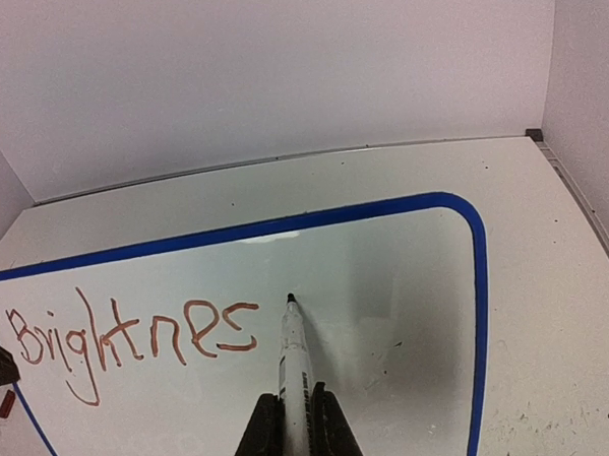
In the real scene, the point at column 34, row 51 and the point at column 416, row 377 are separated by 77 centimetres, point to point.
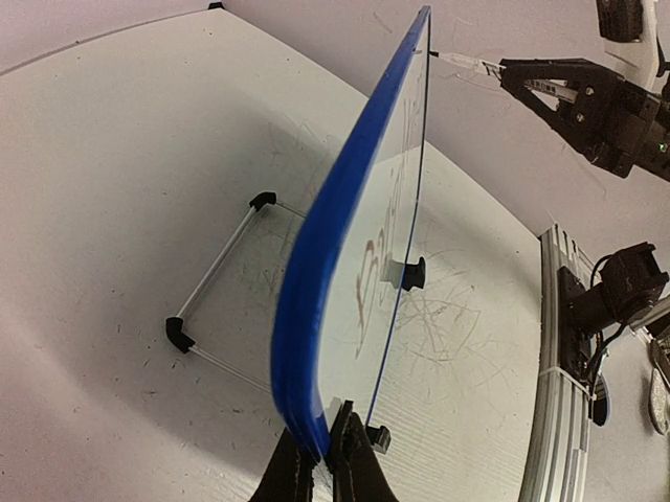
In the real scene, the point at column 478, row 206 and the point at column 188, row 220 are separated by 40 centimetres, point to point.
